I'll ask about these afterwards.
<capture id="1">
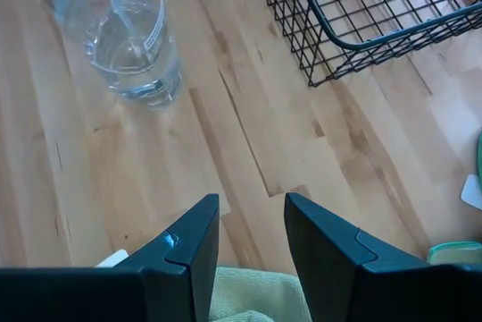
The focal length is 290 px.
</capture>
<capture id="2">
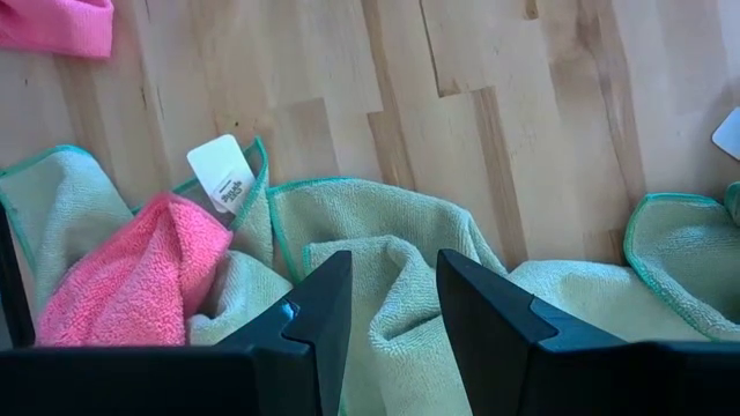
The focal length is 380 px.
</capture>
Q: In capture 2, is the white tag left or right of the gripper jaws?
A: left
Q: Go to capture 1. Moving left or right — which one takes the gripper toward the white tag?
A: right
